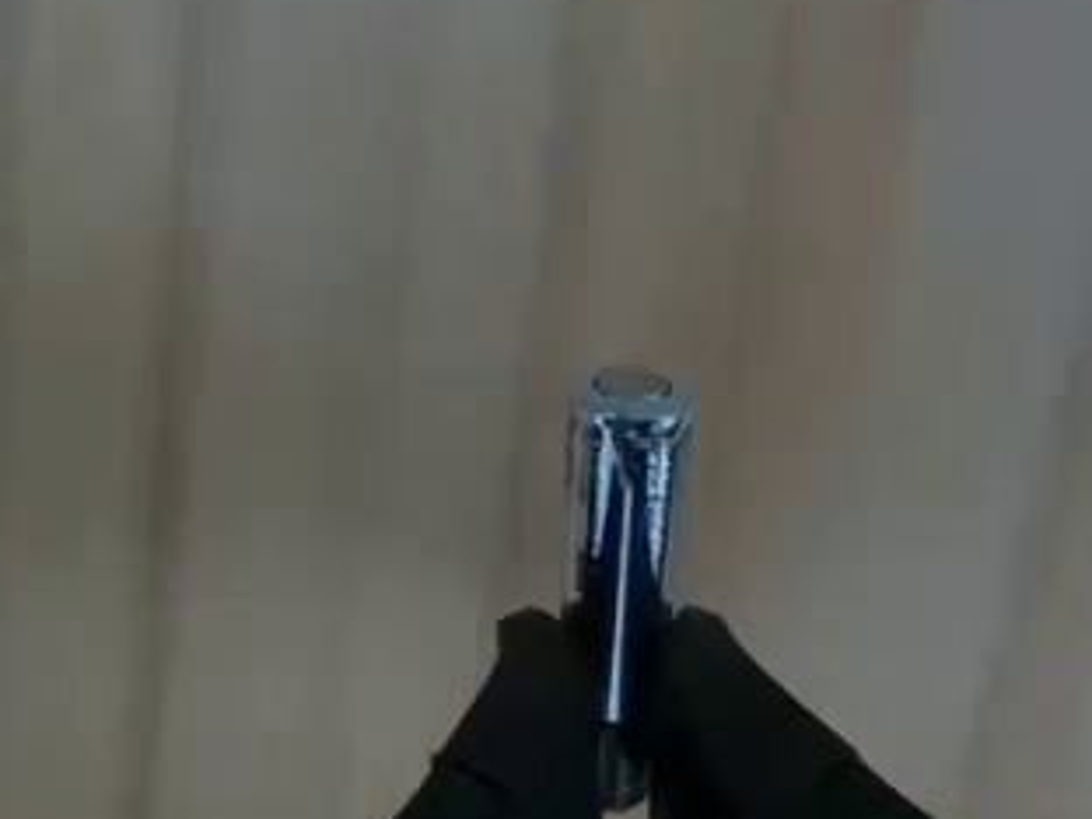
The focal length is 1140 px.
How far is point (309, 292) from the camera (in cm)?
11.4
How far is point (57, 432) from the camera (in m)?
0.118
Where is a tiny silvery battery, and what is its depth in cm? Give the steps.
Position in the image: (628, 407)
Edges: (618, 810), (633, 369)
Apparent size = sqrt((633 - 618)**2 + (810 - 369)**2) = 441 px
True size ~ 3.5 cm
Depth = focal length * true size / apparent size = 1140 * 3.5 / 441 = 9.0 cm
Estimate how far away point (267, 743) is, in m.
0.130
